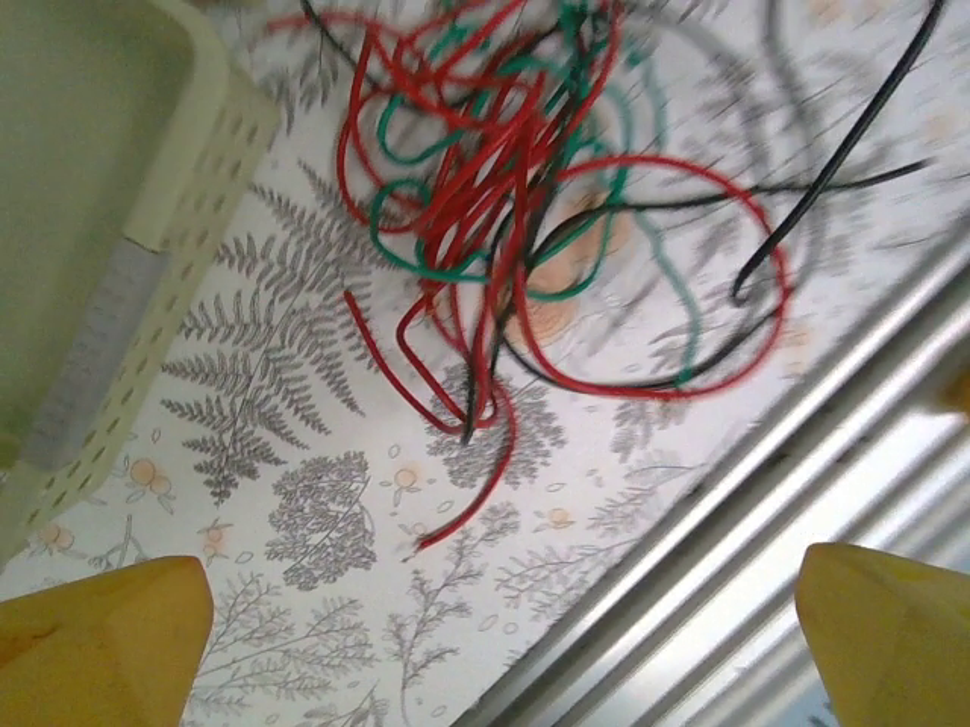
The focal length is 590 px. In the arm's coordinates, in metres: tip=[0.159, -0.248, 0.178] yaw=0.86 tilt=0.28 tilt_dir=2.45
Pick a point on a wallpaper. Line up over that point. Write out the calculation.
Wallpaper: at (275, 462)
Going straight down, the gripper lands at: (500, 378)
Gap right in the picture ≈ -0.104 m
Gap up in the picture ≈ -0.038 m
Picture right, in the arm's axes = (cos(yaw), sin(yaw)) = (cos(0.86), sin(0.86)) = (0.652, 0.758)
Picture up, in the arm's axes = (-sin(yaw), cos(yaw)) = (-0.758, 0.652)
Move = gap right * picture right + gap up * picture up = -0.104 * (0.652, 0.758) + (-0.038) * (-0.758, 0.652) = (-0.039, -0.104) m
Target = tip + move = (0.159, -0.248) + (-0.039, -0.104) = (0.120, -0.352) m
Distance to move = sqrt((-0.039)^2 + (-0.104)^2) = 0.111 m
Lined up before moving (within 0.02 m)? 0.111 >= 0.02, so no
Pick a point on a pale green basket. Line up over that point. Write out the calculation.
Pale green basket: at (137, 135)
Going straight down, the gripper lands at: (500, 378)
Gap right in the picture ≈ -0.147 m
Gap up in the picture ≈ 0.105 m
Picture right, in the arm's axes = (cos(yaw), sin(yaw)) = (cos(0.86), sin(0.86)) = (0.652, 0.758)
Picture up, in the arm's axes = (-sin(yaw), cos(yaw)) = (-0.758, 0.652)
Move = gap right * picture right + gap up * picture up = -0.147 * (0.652, 0.758) + 0.105 * (-0.758, 0.652) = (-0.175, -0.043) m
Target = tip + move = (0.159, -0.248) + (-0.175, -0.043) = (-0.016, -0.291) m
Distance to move = sqrt((-0.175)^2 + (-0.043)^2) = 0.180 m
Lined up before moving (within 0.02 m)? 0.180 >= 0.02, so no
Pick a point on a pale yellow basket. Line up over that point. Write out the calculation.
Pale yellow basket: at (170, 205)
Going straight down, the gripper lands at: (500, 378)
Gap right in the picture ≈ -0.093 m
Gap up in the picture ≈ 0.068 m
Picture right, in the arm's axes = (cos(yaw), sin(yaw)) = (cos(0.86), sin(0.86)) = (0.652, 0.758)
Picture up, in the arm's axes = (-sin(yaw), cos(yaw)) = (-0.758, 0.652)
Move = gap right * picture right + gap up * picture up = -0.093 * (0.652, 0.758) + 0.068 * (-0.758, 0.652) = (-0.112, -0.026) m
Target = tip + move = (0.159, -0.248) + (-0.112, -0.026) = (0.047, -0.274) m
Distance to move = sqrt((-0.112)^2 + (-0.026)^2) = 0.115 m
Lined up before moving (within 0.02 m)? 0.115 >= 0.02, so no
